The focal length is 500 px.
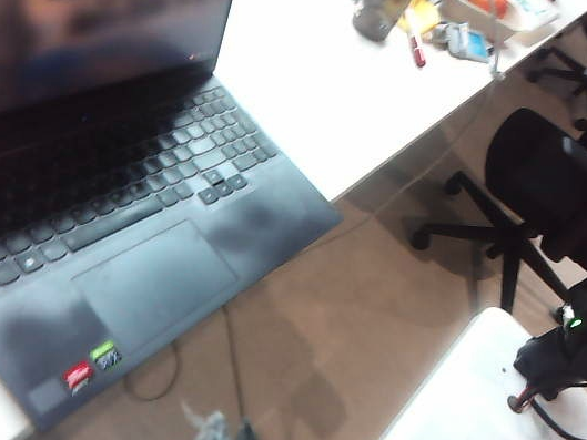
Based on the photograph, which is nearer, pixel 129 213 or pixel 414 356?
pixel 129 213

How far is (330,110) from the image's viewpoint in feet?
2.282

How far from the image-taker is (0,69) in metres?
0.394

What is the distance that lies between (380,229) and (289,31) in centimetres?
106.7

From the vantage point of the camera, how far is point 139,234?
43.8 cm

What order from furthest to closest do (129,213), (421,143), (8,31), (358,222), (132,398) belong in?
(421,143) → (358,222) → (132,398) → (129,213) → (8,31)

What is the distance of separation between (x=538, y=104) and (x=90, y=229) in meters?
2.953

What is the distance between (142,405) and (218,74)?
31.11 inches

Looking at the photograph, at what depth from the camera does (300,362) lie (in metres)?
1.319

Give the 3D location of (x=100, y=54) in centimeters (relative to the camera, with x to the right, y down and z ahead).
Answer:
(-17.5, -14.9, 46.0)

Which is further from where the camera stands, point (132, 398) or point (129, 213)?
point (132, 398)

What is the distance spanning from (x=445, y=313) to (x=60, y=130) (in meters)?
1.432

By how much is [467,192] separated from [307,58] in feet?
4.667

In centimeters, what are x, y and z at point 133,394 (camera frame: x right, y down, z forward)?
(-35.6, 38.9, 110.6)

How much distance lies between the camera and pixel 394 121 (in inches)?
29.46

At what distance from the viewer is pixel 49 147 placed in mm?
447

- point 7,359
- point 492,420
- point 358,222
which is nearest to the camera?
point 7,359

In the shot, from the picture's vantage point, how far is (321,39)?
78.9 cm

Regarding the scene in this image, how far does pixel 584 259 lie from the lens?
1470 mm

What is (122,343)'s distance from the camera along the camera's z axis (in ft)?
1.244

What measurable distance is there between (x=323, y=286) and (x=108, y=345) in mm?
1148

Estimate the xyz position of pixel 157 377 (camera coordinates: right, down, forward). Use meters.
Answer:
(-0.315, 0.364, 1.146)
